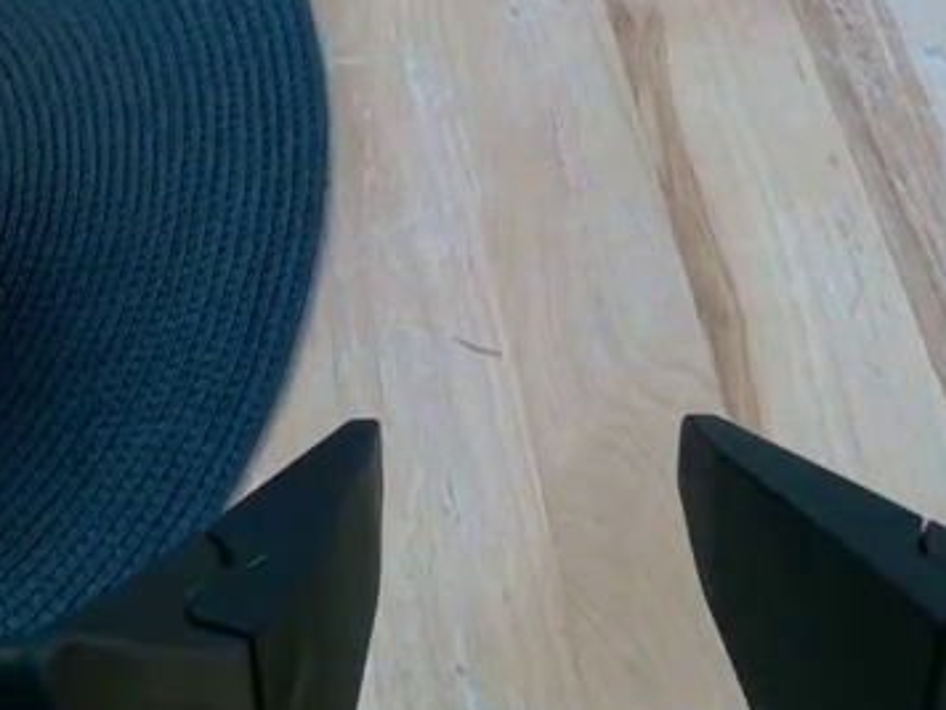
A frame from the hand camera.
From the fingertips, how far forward (along the gripper axis) is the placemat at (120, 208)? Report lengths in inches.

Estimated 5.8 in.

Is the placemat at (120, 208) sitting left or right of the fingertips?

Left, that's it.

